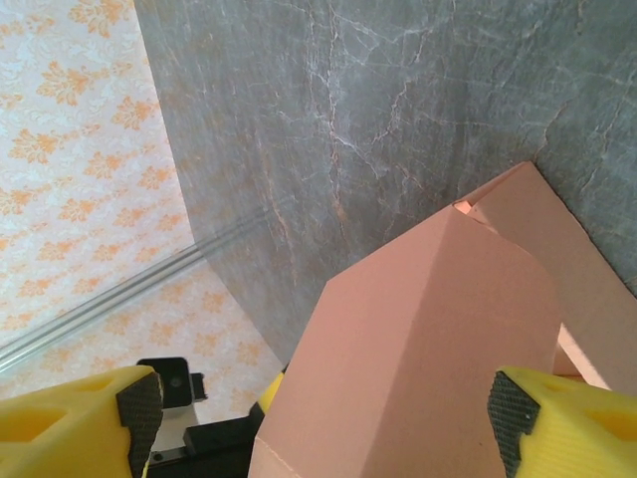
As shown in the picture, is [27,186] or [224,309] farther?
[224,309]

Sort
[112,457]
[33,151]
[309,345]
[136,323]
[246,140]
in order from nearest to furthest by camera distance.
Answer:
1. [112,457]
2. [309,345]
3. [246,140]
4. [33,151]
5. [136,323]

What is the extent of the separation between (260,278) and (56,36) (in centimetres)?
36.5

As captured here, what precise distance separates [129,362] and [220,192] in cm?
48.6

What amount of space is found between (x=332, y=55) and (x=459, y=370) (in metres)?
0.172

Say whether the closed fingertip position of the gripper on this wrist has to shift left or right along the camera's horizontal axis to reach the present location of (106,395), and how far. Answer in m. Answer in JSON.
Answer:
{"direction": "left", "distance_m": 0.041}

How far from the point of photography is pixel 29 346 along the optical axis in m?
0.742

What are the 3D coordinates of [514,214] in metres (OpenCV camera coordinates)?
(0.069, -0.008, 0.139)

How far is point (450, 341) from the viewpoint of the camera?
0.119 m

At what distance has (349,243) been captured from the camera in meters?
0.300

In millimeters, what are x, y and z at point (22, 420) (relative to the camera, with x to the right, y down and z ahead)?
(-53, 33, 69)

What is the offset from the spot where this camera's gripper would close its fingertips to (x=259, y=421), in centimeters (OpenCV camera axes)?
(-4.7, 10.3, 19.4)

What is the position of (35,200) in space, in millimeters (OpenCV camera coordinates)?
(-401, -49, 538)

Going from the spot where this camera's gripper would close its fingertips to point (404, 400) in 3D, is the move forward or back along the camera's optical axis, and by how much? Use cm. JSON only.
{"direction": "forward", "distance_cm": 1.9}

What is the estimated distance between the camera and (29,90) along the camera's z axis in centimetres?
42.6

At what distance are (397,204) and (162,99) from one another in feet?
1.337

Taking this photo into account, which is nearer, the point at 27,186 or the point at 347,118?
the point at 347,118

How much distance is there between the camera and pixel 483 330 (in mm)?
123

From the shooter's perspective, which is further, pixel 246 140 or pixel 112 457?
pixel 246 140

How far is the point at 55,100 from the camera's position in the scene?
45.2 cm

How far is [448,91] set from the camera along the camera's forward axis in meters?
0.165

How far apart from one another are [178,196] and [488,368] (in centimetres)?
69.8

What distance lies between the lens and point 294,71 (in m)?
0.246

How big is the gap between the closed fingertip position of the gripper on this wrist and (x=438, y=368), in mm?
41

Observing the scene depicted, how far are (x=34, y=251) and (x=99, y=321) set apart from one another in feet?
0.831

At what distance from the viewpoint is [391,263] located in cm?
16.1

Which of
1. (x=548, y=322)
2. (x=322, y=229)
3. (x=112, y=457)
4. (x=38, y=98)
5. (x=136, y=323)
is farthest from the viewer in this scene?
(x=136, y=323)
